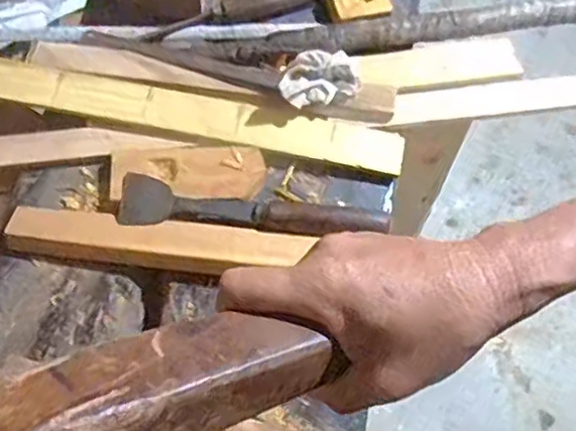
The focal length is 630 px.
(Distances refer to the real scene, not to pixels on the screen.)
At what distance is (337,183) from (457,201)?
828 mm

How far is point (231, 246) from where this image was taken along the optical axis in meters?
0.617

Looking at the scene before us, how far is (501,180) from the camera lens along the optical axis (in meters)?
1.482

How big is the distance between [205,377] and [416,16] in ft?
1.959

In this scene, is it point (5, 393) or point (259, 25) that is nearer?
point (5, 393)

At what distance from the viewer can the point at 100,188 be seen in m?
0.656

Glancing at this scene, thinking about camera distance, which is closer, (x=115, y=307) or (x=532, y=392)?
(x=115, y=307)

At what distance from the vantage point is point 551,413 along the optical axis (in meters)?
1.264

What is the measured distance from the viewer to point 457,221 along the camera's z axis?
4.677 feet

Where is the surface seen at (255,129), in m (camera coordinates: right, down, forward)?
(-0.034, -0.092, 0.673)

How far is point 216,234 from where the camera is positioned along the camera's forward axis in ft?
2.056

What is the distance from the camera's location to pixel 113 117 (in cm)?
66.3

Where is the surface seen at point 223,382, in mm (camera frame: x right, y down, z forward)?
(-26, 67, 251)

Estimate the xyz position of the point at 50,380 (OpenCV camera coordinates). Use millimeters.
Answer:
(-89, 62, 232)

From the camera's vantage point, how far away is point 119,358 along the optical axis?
247 millimetres

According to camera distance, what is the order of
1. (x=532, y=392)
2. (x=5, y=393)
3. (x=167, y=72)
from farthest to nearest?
(x=532, y=392), (x=167, y=72), (x=5, y=393)

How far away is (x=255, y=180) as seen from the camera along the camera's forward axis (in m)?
0.657

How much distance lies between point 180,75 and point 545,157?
3.548 feet

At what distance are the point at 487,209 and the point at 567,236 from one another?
1.212m

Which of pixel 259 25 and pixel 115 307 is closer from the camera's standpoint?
pixel 115 307

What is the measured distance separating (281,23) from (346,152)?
0.194 m

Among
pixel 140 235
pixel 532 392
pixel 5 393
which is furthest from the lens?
pixel 532 392

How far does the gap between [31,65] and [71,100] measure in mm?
67
